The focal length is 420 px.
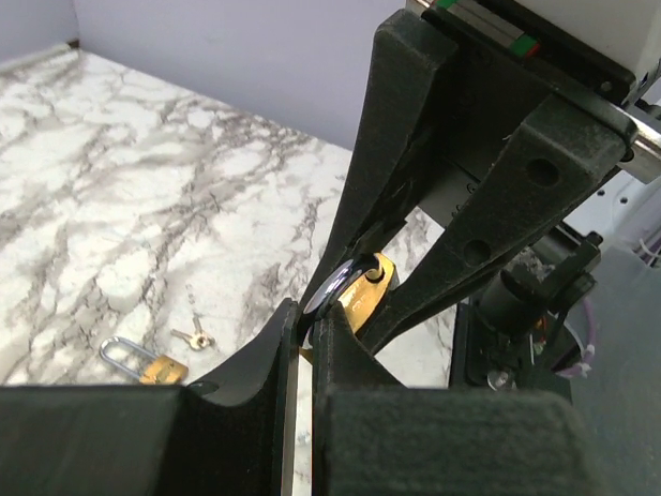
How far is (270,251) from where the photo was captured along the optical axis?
48.0 cm

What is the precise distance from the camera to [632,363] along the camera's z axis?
1.586 ft

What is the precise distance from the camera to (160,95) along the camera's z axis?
0.67 metres

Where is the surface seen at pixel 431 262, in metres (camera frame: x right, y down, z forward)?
(0.032, 0.005, 0.133)

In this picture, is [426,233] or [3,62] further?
[3,62]

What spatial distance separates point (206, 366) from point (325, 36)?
51.7cm

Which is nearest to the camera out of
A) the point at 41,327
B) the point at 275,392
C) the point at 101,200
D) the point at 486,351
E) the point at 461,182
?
the point at 275,392

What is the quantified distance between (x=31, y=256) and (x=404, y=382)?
0.38m

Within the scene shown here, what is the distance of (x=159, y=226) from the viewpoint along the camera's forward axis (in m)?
0.47

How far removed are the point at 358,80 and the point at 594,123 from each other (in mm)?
614

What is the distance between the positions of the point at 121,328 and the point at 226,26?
52.5cm

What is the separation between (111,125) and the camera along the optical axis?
583 millimetres

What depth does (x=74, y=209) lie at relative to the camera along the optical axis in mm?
454

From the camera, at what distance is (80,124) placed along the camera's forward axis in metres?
0.57

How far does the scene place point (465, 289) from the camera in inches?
6.03

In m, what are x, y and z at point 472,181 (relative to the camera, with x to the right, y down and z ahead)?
(0.049, -0.023, 0.146)

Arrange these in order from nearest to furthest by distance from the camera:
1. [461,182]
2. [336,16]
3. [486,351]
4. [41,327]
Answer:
[461,182], [41,327], [486,351], [336,16]

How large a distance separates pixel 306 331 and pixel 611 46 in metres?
0.10

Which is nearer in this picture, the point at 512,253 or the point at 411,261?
the point at 512,253

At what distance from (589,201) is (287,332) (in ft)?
1.14

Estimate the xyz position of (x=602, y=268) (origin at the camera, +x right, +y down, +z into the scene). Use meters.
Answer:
(0.401, 0.030, 0.611)

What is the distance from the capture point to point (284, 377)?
8.3cm
